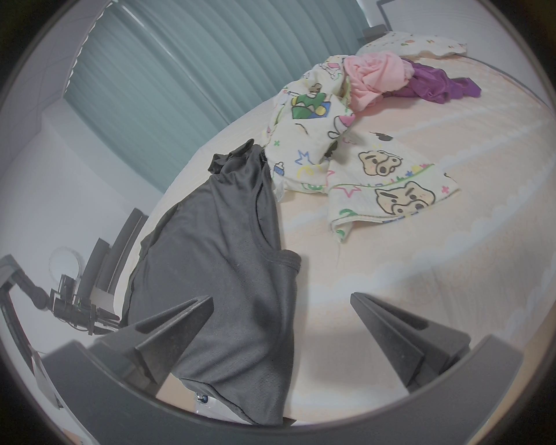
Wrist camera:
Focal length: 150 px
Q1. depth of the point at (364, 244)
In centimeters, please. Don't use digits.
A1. ten centimetres

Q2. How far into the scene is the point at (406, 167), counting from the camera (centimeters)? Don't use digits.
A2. eleven centimetres

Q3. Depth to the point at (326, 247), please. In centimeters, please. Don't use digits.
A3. twelve centimetres

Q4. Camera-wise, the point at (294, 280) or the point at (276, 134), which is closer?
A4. the point at (294, 280)

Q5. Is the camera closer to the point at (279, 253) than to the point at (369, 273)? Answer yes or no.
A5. no

